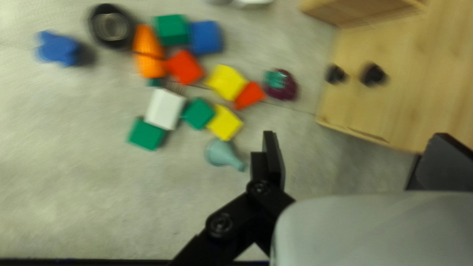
Hey, how wide's the yellow block at (225, 124)? -> 1.7 inches
Hey, how wide's the orange toy at (184, 68)? -> 1.5 inches
Which has the larger depth value, the blue clover-shaped block at (58, 49) or the yellow block at (225, 124)? -> The yellow block
